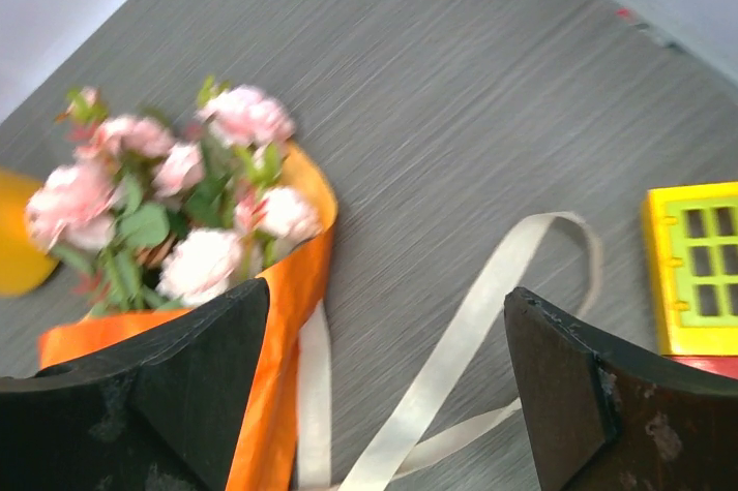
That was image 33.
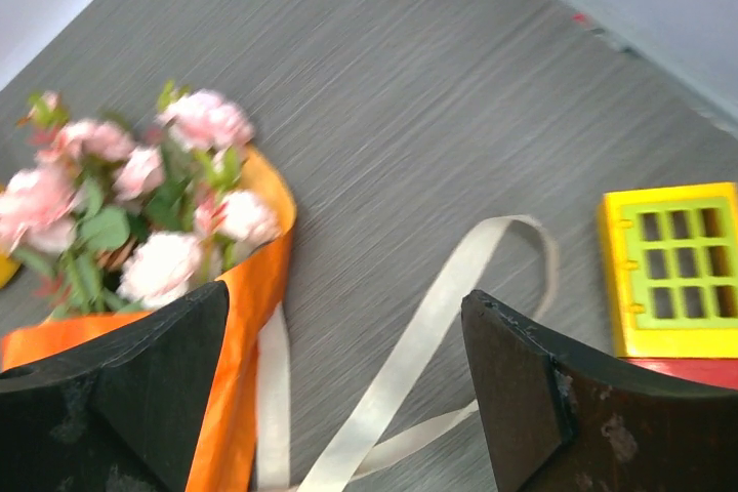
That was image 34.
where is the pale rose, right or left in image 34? left
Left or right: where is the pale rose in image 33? left
